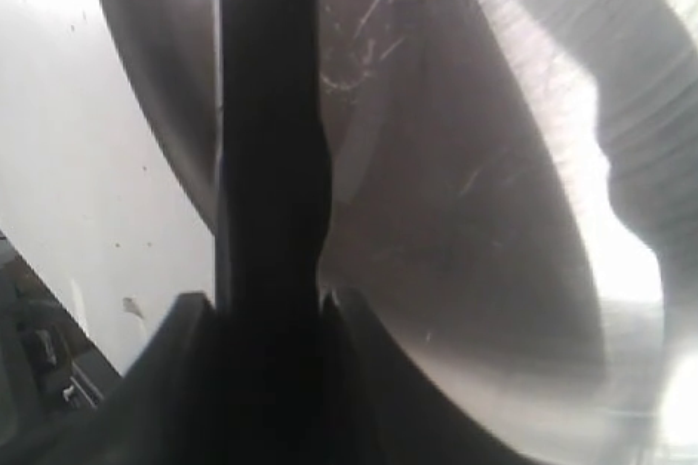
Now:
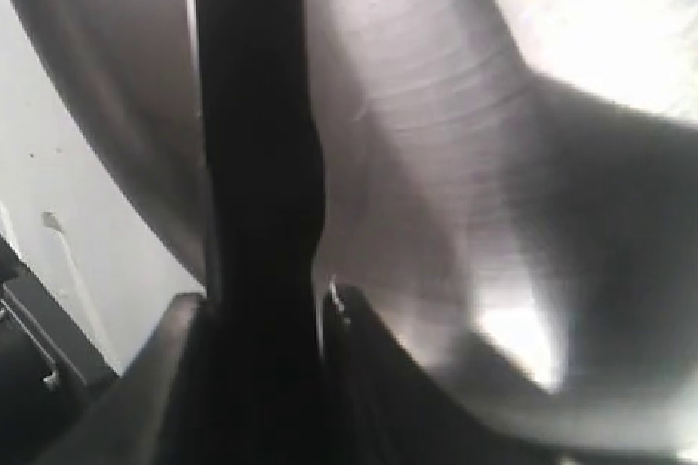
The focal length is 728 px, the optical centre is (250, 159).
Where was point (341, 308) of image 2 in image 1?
on the gripper
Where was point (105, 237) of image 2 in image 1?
hidden
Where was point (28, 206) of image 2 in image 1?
[107, 290]
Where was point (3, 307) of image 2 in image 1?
[72, 384]
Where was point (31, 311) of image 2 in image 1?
[100, 389]
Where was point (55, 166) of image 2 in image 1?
[143, 257]
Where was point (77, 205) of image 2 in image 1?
[163, 294]
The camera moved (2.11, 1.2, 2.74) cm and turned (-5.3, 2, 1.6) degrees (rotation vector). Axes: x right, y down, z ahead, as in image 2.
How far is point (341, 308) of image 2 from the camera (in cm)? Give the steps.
In image 1: it moves with the camera, so can't triangulate
Depth by eye ~ 10.4 cm
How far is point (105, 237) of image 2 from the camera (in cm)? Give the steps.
In image 1: hidden, so can't triangulate
Depth by eye ~ 27.3 cm
